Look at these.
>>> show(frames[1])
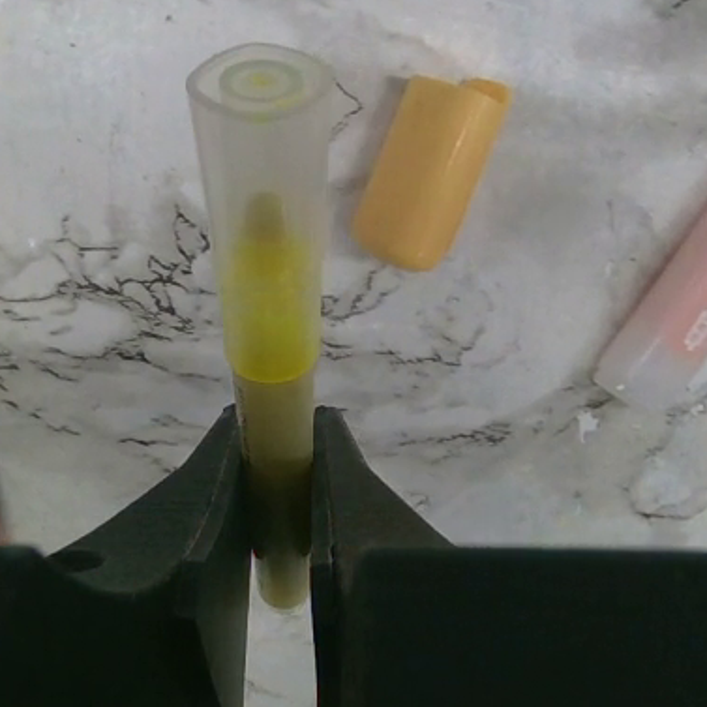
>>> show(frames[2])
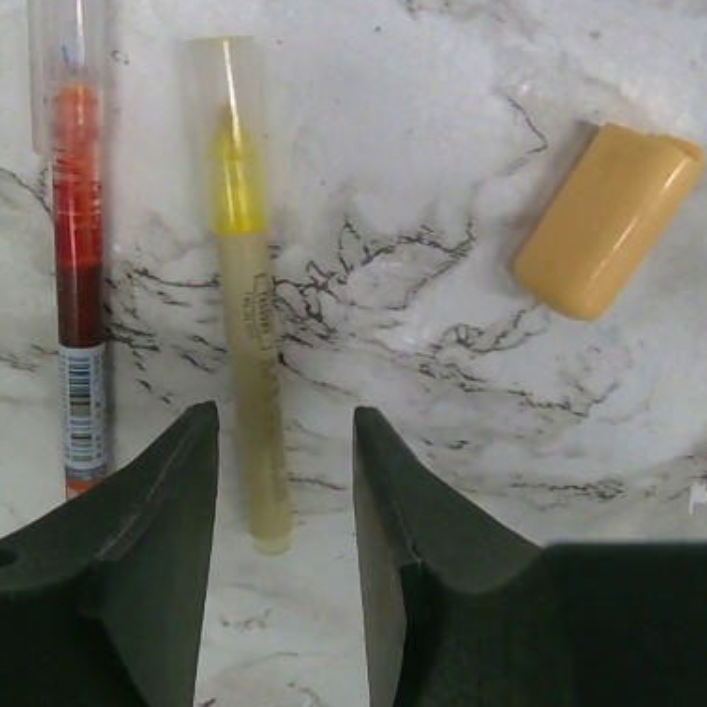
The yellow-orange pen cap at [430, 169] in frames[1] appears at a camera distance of 157 mm.
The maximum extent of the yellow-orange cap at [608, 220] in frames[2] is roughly 41 mm.
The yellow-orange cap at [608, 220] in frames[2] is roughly 23 mm across.
